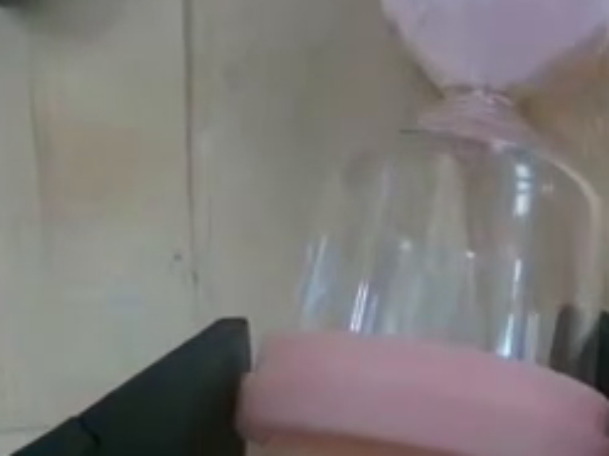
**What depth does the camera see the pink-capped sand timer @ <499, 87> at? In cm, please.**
11.0 cm

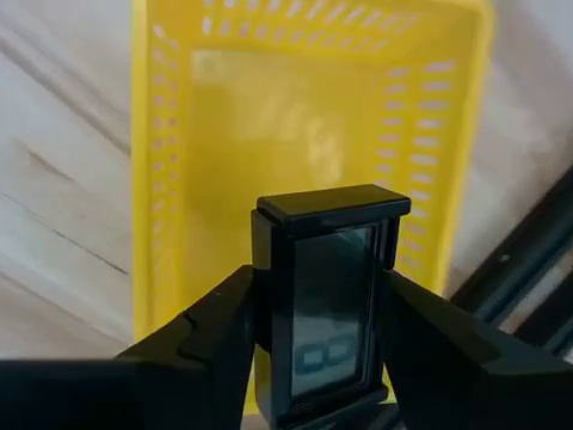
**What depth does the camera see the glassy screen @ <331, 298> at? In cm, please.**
9.7 cm

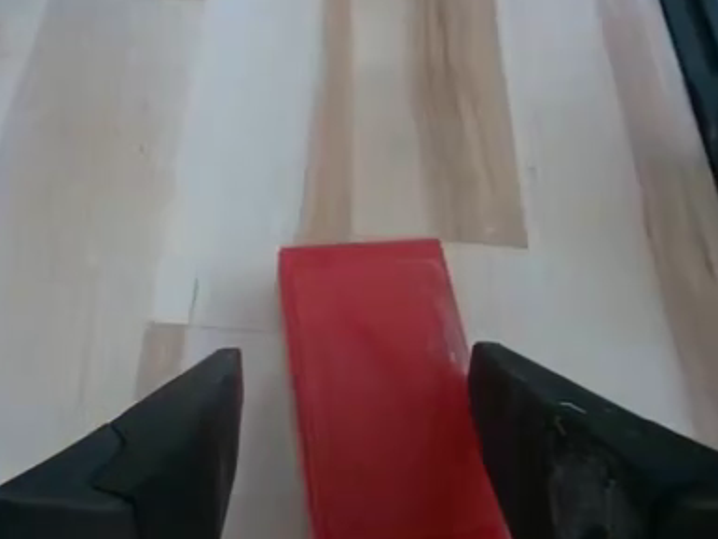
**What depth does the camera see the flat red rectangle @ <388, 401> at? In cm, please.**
11.2 cm

